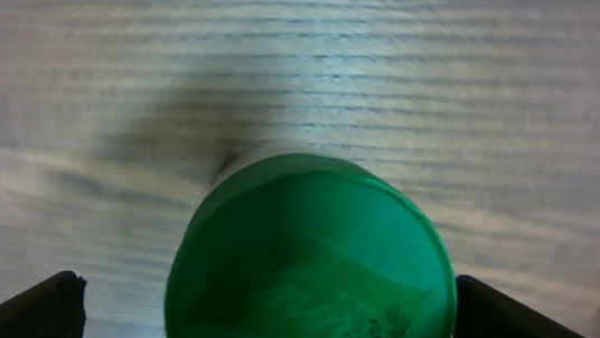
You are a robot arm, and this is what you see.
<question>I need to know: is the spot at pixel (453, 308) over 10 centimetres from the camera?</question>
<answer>no</answer>
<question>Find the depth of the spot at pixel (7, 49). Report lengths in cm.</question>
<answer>14 centimetres</answer>
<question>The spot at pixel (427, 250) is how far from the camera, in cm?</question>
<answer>8 centimetres</answer>
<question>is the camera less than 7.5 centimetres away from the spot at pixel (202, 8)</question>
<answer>no</answer>
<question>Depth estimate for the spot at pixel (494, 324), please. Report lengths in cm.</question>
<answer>8 centimetres</answer>
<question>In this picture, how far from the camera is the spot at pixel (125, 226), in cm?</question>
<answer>15 centimetres</answer>
